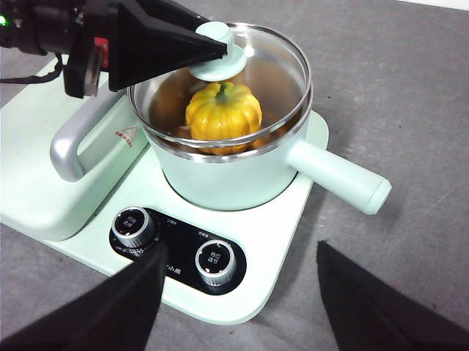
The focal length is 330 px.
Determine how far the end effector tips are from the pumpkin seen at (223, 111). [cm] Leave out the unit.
22.5
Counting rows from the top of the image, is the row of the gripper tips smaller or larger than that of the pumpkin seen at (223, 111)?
larger
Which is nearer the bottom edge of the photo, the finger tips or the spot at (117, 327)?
the spot at (117, 327)
